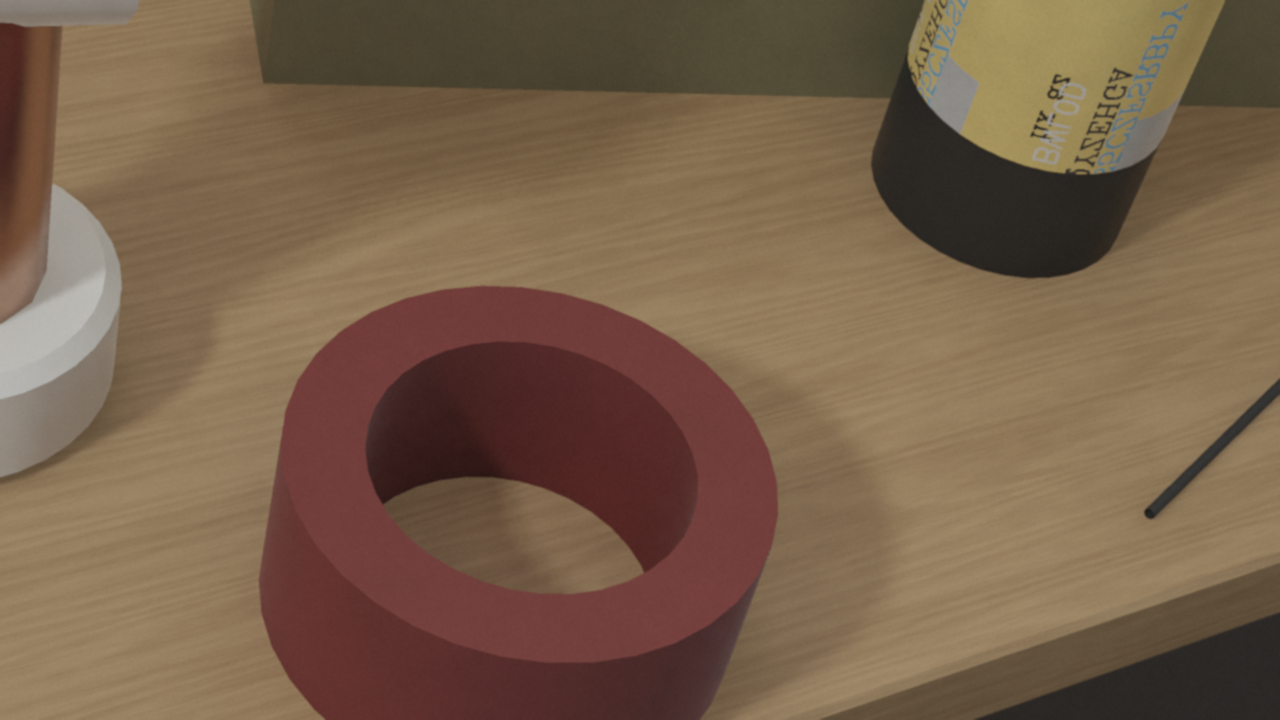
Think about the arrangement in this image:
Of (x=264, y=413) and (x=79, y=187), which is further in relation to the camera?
(x=79, y=187)

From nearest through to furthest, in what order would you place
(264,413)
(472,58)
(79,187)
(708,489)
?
(708,489)
(264,413)
(79,187)
(472,58)

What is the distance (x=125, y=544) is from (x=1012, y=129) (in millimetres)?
263

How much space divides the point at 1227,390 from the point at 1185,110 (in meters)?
0.123

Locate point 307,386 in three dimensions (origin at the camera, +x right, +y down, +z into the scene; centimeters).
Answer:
(-7.5, 0.6, 59.3)

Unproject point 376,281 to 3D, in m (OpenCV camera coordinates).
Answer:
(-0.069, -0.021, 0.691)

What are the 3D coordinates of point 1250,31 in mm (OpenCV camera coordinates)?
(186, -100, 802)

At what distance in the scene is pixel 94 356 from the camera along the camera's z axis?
2.014 feet

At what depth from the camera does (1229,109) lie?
0.823 meters

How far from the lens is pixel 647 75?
2.509ft

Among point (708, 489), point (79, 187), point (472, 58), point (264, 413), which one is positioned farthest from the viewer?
point (472, 58)

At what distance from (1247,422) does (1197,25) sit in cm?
11.0

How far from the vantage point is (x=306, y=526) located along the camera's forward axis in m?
0.564

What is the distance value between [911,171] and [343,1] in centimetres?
16.5

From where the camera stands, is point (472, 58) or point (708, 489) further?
point (472, 58)

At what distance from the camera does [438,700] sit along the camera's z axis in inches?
22.21

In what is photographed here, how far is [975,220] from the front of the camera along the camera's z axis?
0.734 metres

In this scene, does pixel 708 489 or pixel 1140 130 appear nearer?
pixel 708 489

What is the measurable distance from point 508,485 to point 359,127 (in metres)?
0.134

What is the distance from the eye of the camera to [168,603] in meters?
0.603

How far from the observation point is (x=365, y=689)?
0.573m

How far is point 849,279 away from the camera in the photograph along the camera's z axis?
73.0cm

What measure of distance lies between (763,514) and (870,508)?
8.2 centimetres
